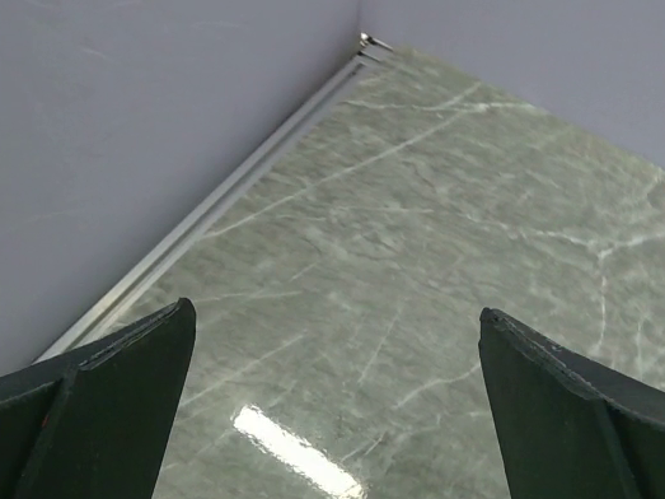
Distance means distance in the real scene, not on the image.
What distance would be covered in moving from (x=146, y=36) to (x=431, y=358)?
32.6 centimetres

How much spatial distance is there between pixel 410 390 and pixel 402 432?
34 mm

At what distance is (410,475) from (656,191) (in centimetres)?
40.5

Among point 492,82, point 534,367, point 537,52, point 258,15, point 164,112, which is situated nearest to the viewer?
point 534,367

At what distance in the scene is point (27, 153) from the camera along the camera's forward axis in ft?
1.070

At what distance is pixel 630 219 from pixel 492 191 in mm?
145

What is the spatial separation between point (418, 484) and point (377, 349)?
0.107 metres

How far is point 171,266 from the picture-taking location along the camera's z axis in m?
0.440

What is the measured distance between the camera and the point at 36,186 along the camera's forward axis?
344 mm

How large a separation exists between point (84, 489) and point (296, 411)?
0.297 m

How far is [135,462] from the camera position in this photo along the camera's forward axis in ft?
0.370

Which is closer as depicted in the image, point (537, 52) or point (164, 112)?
point (164, 112)

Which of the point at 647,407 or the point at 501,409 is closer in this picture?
the point at 647,407

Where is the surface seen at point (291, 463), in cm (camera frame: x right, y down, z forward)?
(-2.9, 15.5, 35.9)

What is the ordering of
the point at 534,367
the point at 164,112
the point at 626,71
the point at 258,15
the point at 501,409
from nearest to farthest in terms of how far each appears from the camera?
the point at 534,367, the point at 501,409, the point at 164,112, the point at 258,15, the point at 626,71

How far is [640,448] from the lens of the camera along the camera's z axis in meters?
0.063

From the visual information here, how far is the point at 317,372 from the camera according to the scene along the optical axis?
0.396m

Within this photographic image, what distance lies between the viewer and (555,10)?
0.497 m

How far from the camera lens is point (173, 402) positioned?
0.136 m

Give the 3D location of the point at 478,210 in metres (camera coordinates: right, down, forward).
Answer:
(0.146, -0.039, 0.490)

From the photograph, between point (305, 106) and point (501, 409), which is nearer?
point (501, 409)

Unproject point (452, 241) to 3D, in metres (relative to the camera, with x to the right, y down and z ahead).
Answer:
(0.114, -0.008, 0.470)

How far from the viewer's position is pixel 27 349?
1.340 ft
